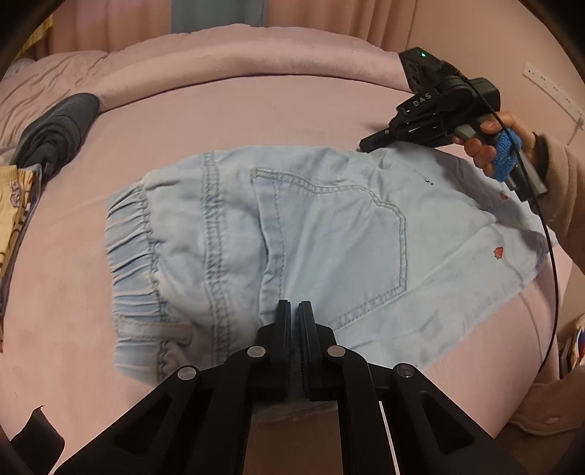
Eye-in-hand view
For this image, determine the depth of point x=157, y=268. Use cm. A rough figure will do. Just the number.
12
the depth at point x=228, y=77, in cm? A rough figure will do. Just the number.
34
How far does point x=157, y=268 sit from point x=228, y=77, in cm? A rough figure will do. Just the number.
41
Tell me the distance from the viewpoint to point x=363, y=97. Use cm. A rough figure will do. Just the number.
36
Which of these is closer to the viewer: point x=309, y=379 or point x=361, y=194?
point x=309, y=379
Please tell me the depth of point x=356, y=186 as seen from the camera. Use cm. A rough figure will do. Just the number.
18
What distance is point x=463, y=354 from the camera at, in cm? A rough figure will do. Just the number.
12
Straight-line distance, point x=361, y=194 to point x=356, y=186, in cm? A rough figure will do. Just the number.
1
